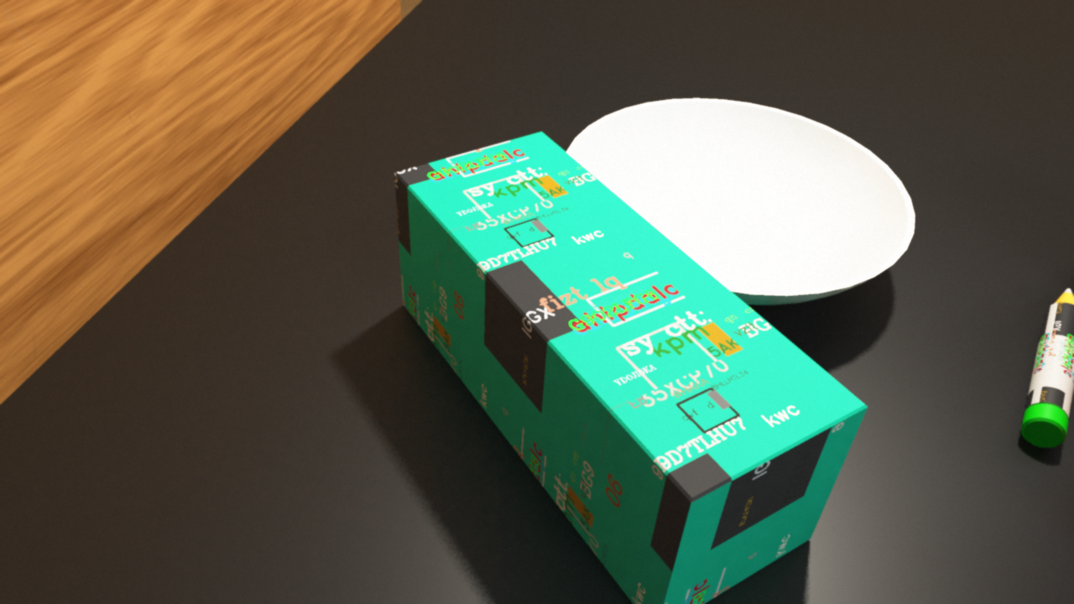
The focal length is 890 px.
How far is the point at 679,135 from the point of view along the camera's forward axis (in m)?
0.496

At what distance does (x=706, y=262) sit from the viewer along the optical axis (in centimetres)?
43.6

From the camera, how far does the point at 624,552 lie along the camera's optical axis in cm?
29.1

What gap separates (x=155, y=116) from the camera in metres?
0.630

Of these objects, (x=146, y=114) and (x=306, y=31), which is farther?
(x=306, y=31)

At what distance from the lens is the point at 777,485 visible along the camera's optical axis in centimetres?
27.2

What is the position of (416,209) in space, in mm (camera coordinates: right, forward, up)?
(-48, 352, 37)

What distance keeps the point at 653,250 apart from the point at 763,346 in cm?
5.9

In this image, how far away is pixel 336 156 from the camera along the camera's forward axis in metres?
0.500

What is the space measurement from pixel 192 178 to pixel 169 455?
0.406 m

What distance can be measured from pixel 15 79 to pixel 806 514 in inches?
18.94

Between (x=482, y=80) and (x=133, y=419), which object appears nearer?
(x=133, y=419)

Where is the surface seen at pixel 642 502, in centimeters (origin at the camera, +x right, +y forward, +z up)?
(3.2, 26.9, -6.1)

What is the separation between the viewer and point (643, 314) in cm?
30.2

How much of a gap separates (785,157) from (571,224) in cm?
20.1

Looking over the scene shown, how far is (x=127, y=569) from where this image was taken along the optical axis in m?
0.299

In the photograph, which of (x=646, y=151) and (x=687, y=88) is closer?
(x=646, y=151)
